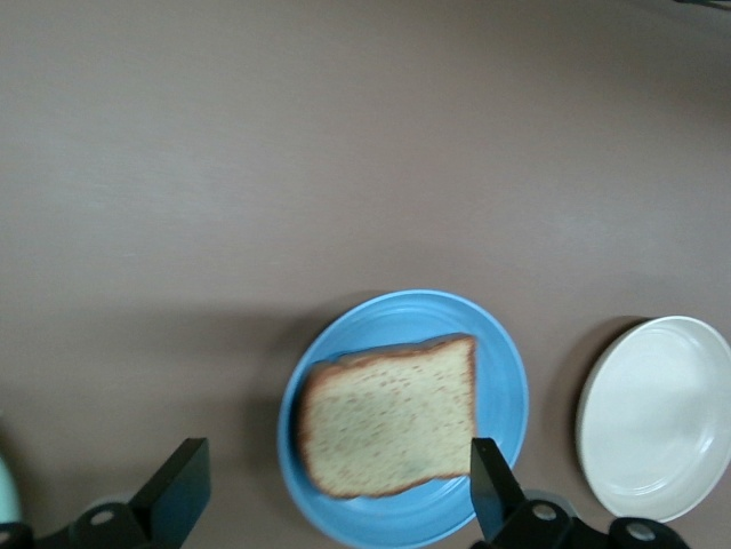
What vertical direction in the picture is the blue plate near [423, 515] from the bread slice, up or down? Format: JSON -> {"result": "down"}
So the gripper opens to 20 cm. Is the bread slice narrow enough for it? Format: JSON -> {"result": true}
